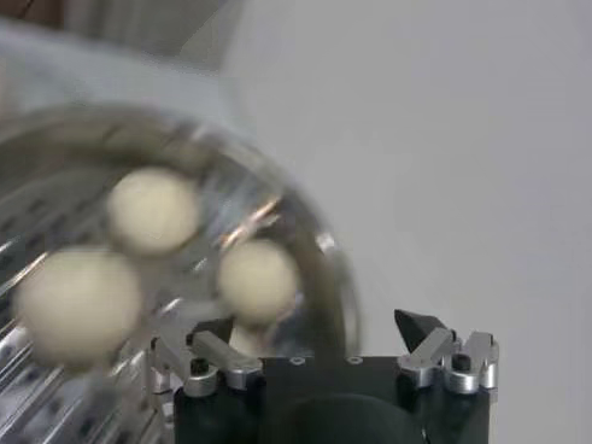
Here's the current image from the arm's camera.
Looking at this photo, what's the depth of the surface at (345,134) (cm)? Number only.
60.7
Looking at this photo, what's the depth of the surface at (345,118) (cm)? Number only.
60.7
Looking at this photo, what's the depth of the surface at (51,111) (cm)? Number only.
28.4
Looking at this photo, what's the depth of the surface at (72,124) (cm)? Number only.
30.8
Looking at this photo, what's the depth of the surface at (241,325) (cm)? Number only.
34.5
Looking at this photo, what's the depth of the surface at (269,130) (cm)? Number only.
74.3
